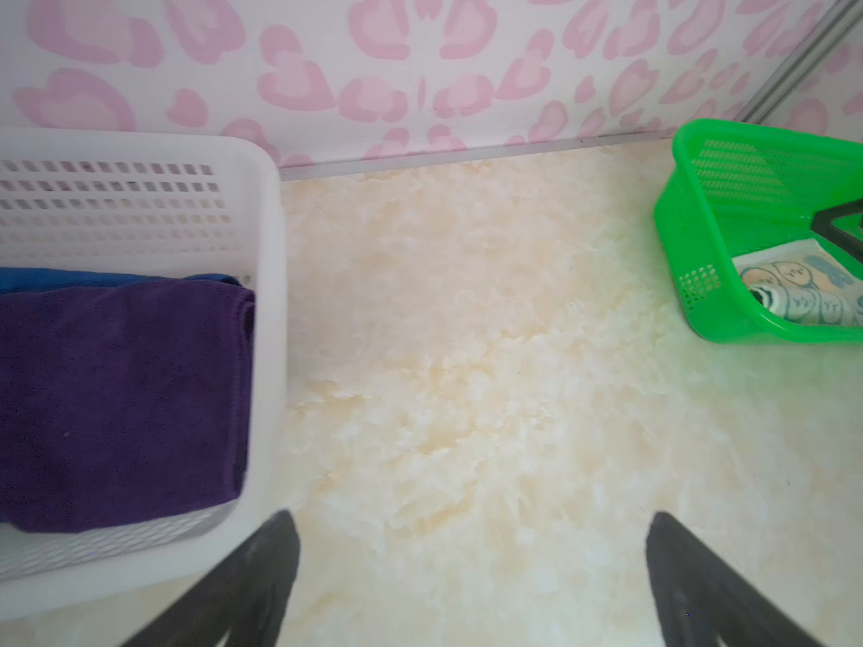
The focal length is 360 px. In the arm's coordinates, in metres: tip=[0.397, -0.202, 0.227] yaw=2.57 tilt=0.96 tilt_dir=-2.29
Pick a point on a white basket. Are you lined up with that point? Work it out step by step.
White basket: pixel (71, 200)
Where the gripper would land, going straight down: (409, 532)
Gap right in the picture ≈ -0.277 m
Gap up in the picture ≈ 0.216 m
Picture right, in the arm's axes = (cos(yaw), sin(yaw)) = (cos(2.57), sin(2.57)) = (-0.841, 0.541)
Picture up, in the arm's axes = (-sin(yaw), cos(yaw)) = (-0.541, -0.841)
Move = gap right × picture right + gap up × picture up = -0.277 × (-0.841, 0.541) + 0.216 × (-0.541, -0.841) = (0.116, -0.332) m
Target = tip + move = (0.397, -0.202) + (0.116, -0.332) = (0.513, -0.534) m
Length of the move = √(0.116² + (-0.332)²) = 0.352 m
Lined up (within 0.02 m)? 0.352 ≥ 0.02, so no
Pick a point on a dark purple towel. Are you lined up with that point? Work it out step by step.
Dark purple towel: pixel (107, 376)
Where the gripper would land, going straight down: (409, 532)
Gap right in the picture ≈ -0.213 m
Gap up in the picture ≈ 0.091 m
Picture right, in the arm's axes = (cos(yaw), sin(yaw)) = (cos(2.57), sin(2.57)) = (-0.841, 0.541)
Picture up, in the arm's axes = (-sin(yaw), cos(yaw)) = (-0.541, -0.841)
Move = gap right × picture right + gap up × picture up = -0.213 × (-0.841, 0.541) + 0.091 × (-0.541, -0.841) = (0.130, -0.192) m
Target = tip + move = (0.397, -0.202) + (0.130, -0.192) = (0.527, -0.394) m
Length of the move = √(0.130² + (-0.192)²) = 0.232 m
Lined up (within 0.02 m)? 0.232 ≥ 0.02, so no
